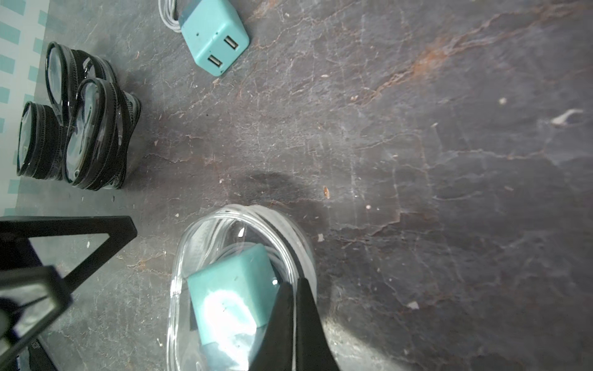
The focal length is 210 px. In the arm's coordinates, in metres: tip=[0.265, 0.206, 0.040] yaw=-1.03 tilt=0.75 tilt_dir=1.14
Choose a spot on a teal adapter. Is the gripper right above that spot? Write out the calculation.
Teal adapter: pixel (230, 288)
Spot straight below the gripper: (315, 279)
Gap right in the picture: about -0.029 m
Gap up in the picture: about 0.001 m
Picture right, in the arm's axes = (cos(yaw), sin(yaw)) = (cos(-1.03), sin(-1.03)) = (0.515, -0.857)
Picture up, in the arm's axes = (-sin(yaw), cos(yaw)) = (0.857, 0.515)
Move = gap right * picture right + gap up * picture up = -0.029 * (0.515, -0.857) + 0.001 * (0.857, 0.515) = (-0.014, 0.025) m
Target = tip + move = (0.265, 0.206) + (-0.014, 0.025) = (0.251, 0.231) m
Length of the move = sqrt((-0.014)^2 + 0.025^2) = 0.029 m
Lined up (within 0.02 m)? 0.029 >= 0.02, so no
